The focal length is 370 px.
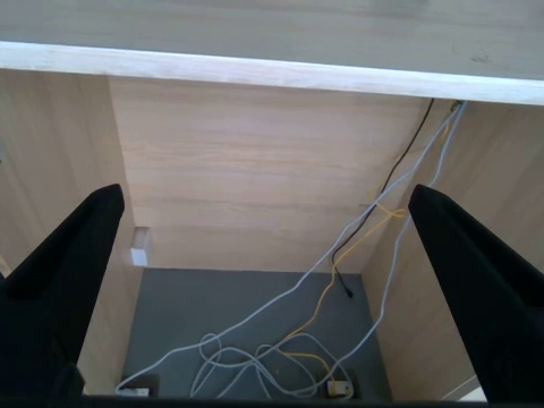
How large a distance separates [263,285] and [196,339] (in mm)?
282

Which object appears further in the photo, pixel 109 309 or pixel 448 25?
pixel 109 309

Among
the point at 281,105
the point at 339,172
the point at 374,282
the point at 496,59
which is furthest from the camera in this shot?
the point at 374,282

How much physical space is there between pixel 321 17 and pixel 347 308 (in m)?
1.107

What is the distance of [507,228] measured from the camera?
29.69 inches

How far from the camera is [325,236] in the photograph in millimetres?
1212

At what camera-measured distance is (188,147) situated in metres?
0.925

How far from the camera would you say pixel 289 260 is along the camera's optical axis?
1.284 metres

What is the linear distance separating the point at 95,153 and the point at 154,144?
0.646 feet

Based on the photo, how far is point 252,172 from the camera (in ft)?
3.289

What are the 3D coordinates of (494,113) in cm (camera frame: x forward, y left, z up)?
(79.5, -44.2, 17.8)

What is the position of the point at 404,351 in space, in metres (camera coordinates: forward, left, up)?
(1.071, -0.365, -0.412)

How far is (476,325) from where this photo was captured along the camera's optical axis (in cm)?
9.9

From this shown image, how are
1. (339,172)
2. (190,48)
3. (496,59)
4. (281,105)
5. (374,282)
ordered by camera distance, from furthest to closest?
(374,282) > (339,172) > (281,105) > (496,59) > (190,48)

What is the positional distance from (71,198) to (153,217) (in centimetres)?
46.7

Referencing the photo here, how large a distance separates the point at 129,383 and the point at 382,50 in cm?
108.7

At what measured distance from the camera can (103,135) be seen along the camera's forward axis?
77.0 cm

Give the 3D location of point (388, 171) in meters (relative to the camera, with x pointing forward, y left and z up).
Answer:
(1.041, -0.310, 0.083)

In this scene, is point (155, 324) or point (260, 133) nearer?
point (260, 133)

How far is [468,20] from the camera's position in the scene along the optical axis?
327mm

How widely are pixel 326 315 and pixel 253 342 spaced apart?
258 mm

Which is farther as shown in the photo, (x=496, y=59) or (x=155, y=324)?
(x=155, y=324)

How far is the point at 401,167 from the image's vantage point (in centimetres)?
102.6
